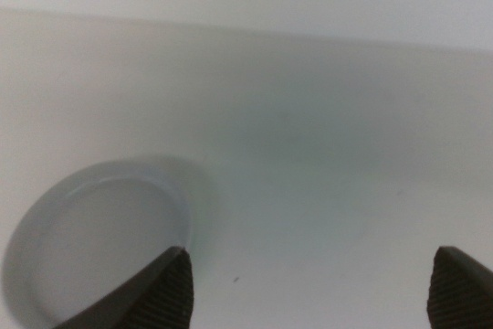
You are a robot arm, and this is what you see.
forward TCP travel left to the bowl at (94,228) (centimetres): 29.6
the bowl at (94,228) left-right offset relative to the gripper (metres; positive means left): 0.220
